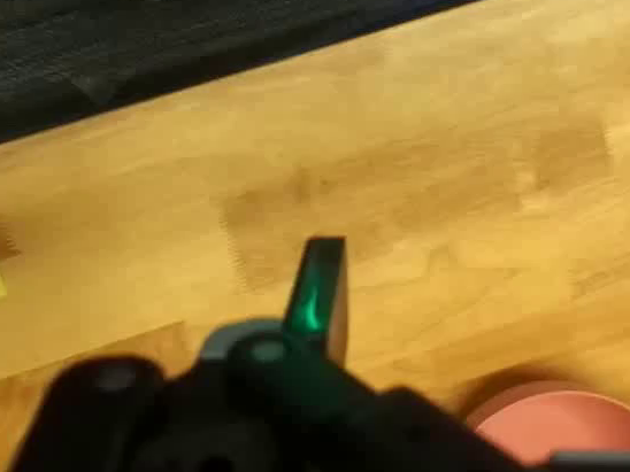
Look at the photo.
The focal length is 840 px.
Can you measure the spot at column 101, row 52 to the pink bowl at column 567, row 422 (mm)?
1056 mm.
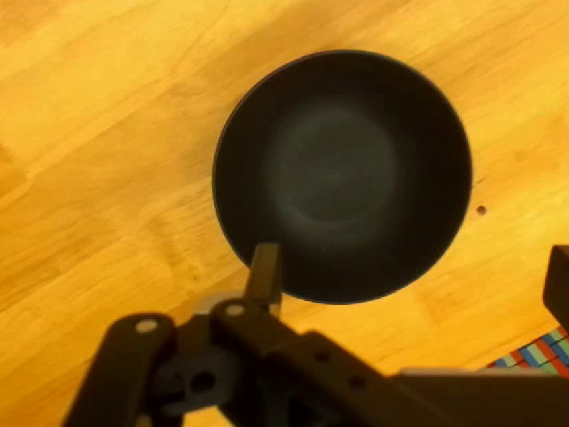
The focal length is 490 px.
Can you measure the black bowl at column 336, row 167 to the spot at column 226, row 213 (mm)?
100 mm.
